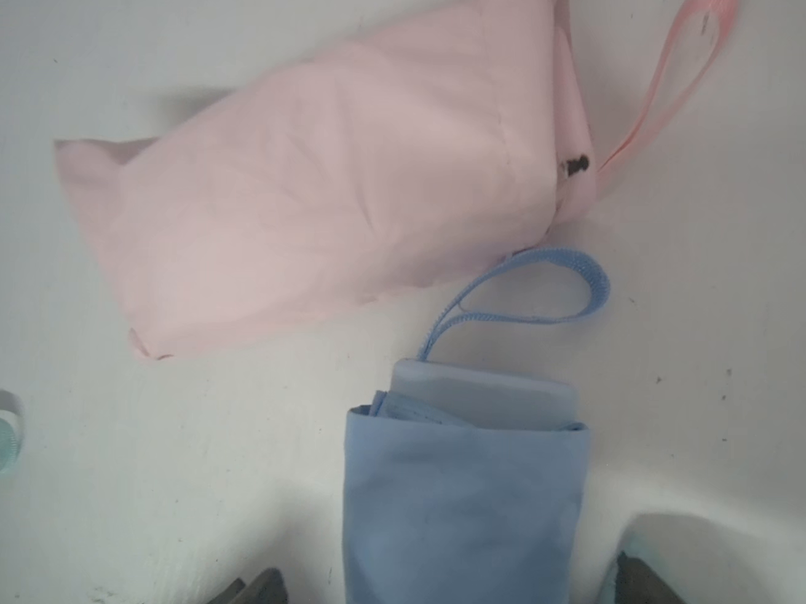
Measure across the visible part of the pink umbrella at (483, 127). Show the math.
Real span ≈ 21.3 cm
Edges: (104, 269), (726, 37)
Span in the image = sqrt((726 - 104)^2 + (269 - 37)^2) = 664 px
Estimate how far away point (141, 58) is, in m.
0.197
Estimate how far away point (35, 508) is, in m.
0.194
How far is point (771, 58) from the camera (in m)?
0.128
